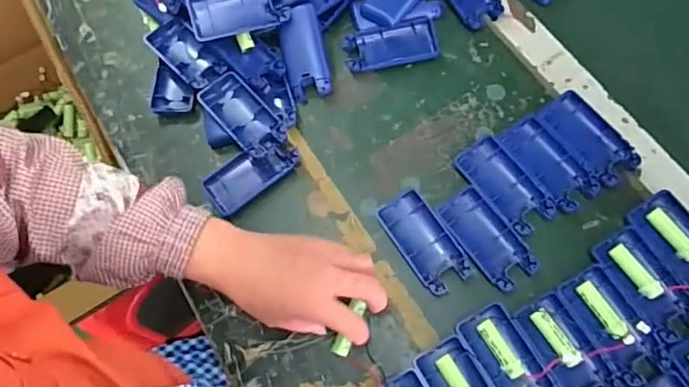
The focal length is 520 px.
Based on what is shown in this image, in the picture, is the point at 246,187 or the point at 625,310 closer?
the point at 625,310

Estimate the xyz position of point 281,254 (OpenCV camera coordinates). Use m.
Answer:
(-0.050, 0.048, 0.407)

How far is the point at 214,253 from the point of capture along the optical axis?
390 millimetres

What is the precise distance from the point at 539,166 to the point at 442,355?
0.643 feet

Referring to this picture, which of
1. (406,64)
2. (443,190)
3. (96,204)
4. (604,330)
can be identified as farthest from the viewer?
(406,64)

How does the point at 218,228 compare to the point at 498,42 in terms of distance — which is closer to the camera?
the point at 218,228

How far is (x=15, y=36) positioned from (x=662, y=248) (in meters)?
0.807

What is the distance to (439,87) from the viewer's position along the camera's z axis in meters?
0.521

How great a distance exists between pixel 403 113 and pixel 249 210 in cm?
17.8

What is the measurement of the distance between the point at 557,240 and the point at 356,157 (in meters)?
0.199

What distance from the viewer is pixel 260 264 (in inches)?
15.64

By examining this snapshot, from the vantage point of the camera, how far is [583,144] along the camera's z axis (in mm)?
480

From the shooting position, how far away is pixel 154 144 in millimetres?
531

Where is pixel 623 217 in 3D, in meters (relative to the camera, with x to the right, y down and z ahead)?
(0.245, 0.021, 0.455)

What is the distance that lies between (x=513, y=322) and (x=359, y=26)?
32.6 centimetres

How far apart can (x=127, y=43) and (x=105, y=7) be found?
0.062 m

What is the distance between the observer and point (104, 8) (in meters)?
0.599

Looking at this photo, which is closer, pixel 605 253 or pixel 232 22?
pixel 605 253

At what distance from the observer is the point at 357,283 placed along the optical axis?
40.8cm

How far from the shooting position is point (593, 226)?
18.24 inches

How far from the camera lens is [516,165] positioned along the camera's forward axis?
47.7 cm

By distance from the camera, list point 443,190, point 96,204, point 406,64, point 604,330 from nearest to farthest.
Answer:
point 96,204, point 604,330, point 443,190, point 406,64

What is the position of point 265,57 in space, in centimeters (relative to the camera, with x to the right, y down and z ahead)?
(-8.1, -14.0, 53.1)
